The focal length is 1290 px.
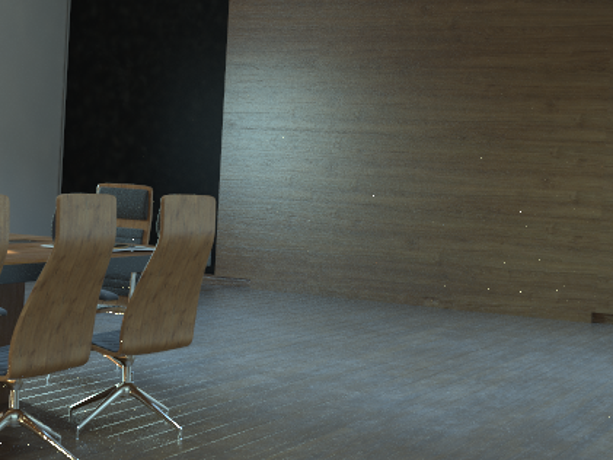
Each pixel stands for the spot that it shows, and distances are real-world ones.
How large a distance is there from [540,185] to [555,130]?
536mm

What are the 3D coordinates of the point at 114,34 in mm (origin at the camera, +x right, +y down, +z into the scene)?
(-2144, -2184, 14269)

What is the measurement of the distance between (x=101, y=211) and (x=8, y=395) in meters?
1.76

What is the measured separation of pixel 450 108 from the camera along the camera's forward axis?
12.6 m

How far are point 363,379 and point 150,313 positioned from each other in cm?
240

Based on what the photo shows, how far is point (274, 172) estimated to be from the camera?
43.9ft

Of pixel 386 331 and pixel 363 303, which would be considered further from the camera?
pixel 363 303

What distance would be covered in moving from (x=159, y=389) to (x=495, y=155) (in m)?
6.05

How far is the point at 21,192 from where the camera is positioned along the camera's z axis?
13979mm

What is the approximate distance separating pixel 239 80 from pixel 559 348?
503 cm

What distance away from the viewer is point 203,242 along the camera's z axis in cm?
600

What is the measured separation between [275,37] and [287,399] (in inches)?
271

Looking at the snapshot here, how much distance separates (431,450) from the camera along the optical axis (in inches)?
237

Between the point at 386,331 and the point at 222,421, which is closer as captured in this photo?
the point at 222,421

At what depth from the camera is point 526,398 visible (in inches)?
301

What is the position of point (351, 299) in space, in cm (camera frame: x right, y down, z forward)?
(45, 69, 1301)

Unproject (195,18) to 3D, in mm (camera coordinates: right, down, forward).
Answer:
(-1196, -2288, 13839)

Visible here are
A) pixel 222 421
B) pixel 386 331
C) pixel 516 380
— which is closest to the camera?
pixel 222 421

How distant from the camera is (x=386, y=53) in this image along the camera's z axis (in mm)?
12839

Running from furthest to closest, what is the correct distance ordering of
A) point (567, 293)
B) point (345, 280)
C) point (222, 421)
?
point (345, 280) > point (567, 293) > point (222, 421)

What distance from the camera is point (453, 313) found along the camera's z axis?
40.0 feet

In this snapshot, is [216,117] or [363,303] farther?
[216,117]

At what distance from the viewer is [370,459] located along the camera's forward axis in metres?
5.75
